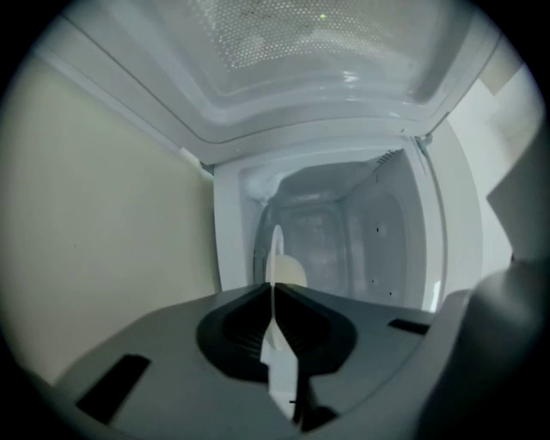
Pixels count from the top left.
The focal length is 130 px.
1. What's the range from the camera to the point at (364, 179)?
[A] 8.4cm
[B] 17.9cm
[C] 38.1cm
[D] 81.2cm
[B] 17.9cm
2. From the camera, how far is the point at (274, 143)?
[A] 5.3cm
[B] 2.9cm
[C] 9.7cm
[C] 9.7cm
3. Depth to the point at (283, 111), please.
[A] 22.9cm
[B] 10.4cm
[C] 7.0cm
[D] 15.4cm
[C] 7.0cm
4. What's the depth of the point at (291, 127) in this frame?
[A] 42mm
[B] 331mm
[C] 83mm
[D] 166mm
[C] 83mm
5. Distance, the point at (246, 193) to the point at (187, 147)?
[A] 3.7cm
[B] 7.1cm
[B] 7.1cm
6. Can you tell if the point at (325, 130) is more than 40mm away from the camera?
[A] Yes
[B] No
[A] Yes
